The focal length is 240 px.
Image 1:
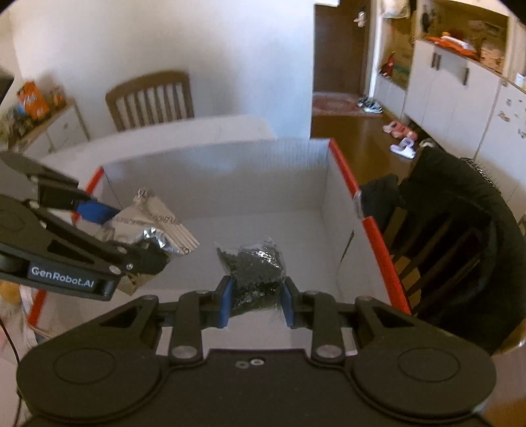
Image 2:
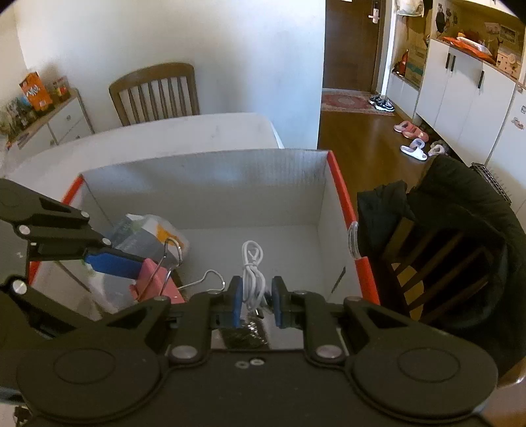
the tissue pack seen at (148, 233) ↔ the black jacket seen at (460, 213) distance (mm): 471
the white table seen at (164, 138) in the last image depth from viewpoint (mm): 461
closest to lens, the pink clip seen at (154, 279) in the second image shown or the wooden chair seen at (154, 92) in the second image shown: pink clip
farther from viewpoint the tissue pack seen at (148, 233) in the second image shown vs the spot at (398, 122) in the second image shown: spot at (398, 122) in the second image shown
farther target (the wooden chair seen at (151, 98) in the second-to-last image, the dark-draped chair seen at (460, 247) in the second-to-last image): wooden chair
